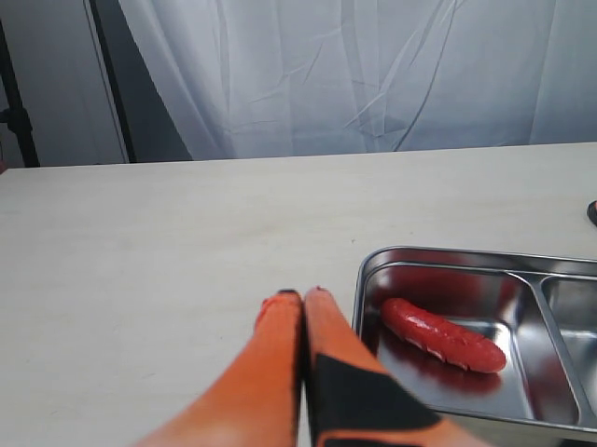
The z-distance from the camera to the spot at (77,142) is 106 cm.
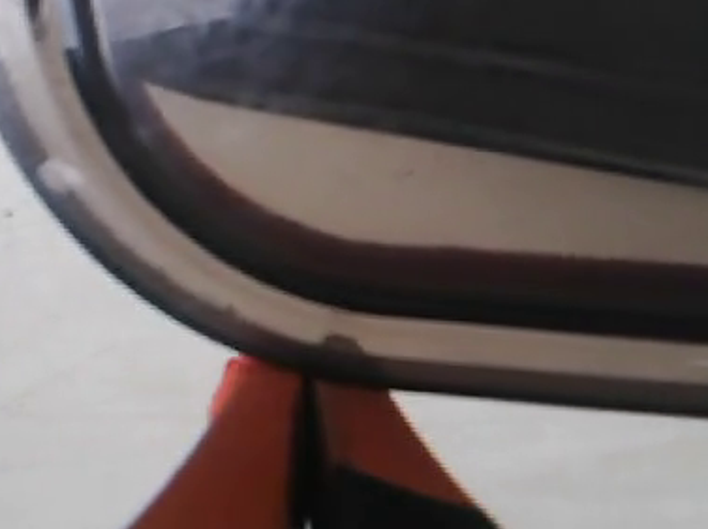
The z-distance from the camera to the spot at (62,257) is 20 cm.
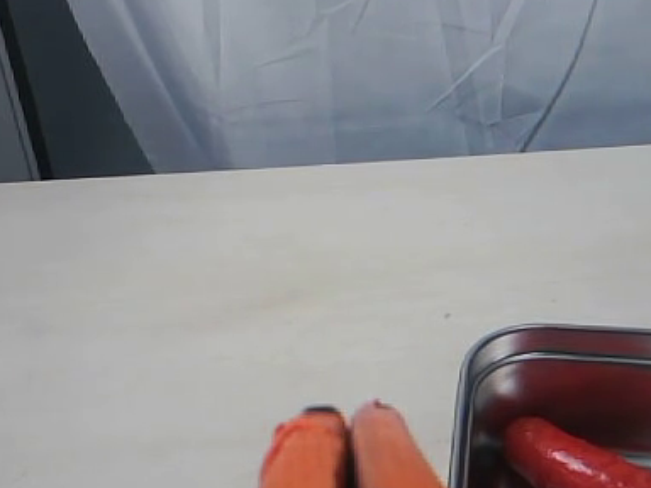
The z-distance from the camera to the spot at (60,151) is 110 cm.
